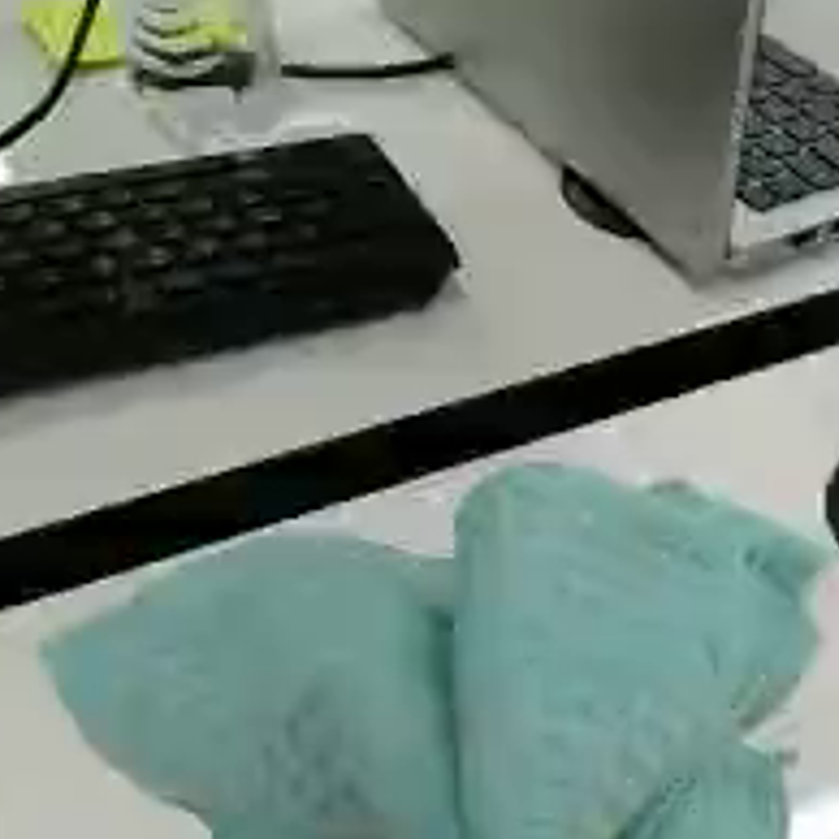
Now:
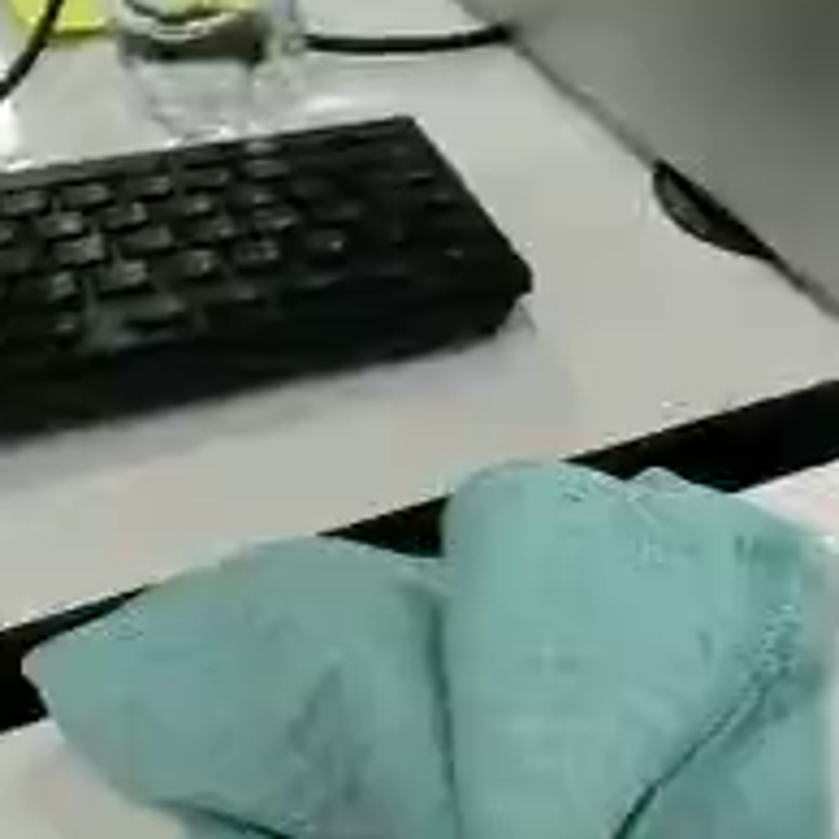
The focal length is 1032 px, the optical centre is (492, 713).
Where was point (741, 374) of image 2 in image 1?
[616, 332]
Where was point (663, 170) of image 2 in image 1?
[568, 173]
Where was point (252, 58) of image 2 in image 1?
[240, 86]
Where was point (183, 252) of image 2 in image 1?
[195, 241]
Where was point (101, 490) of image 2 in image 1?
[138, 419]
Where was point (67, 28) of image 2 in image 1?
[88, 59]
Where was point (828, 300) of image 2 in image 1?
[687, 272]
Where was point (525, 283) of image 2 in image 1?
[455, 262]
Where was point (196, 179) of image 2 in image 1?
[200, 184]
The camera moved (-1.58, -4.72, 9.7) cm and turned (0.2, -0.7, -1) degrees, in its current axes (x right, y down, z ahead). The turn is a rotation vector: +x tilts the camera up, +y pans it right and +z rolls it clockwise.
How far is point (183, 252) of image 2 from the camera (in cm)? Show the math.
Same point in image 1: (195, 241)
Lens distortion: small
With the camera's turn undone = (195, 241) rotated by (-0.2, 0.7, 1) degrees = (217, 242)
Disparity in x = 217 − 183 = 34 px
Pixels from centre = 217 − 492 = -275 px
Depth = (focal length × move right − pixels from centre × move ahead) ÷ disparity = (1032 × (-1.58) − (-275) × 9.7) ÷ 34 = (-1630.56 − (-2667.5)) ÷ 34 = 1036.94 ÷ 34 = 30.5 cm
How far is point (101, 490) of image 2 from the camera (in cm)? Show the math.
Same point in image 1: (138, 419)
Lens distortion: small
With the camera's turn undone = (138, 419) rotated by (-0.2, 0.7, 1) degrees = (157, 418)
Disparity in y = 418 − 490 = -72 px
Pixels from centre = 418 − 713 = -295 px
Depth = (focal length × move down − pixels from centre × move ahead) ÷ disparity = (1032 × (-4.72) − (-295) × 9.7) ÷ (-72) = (-4871.04 − (-2861.5)) ÷ (-72) = -2009.54 ÷ (-72) = 27.9 cm
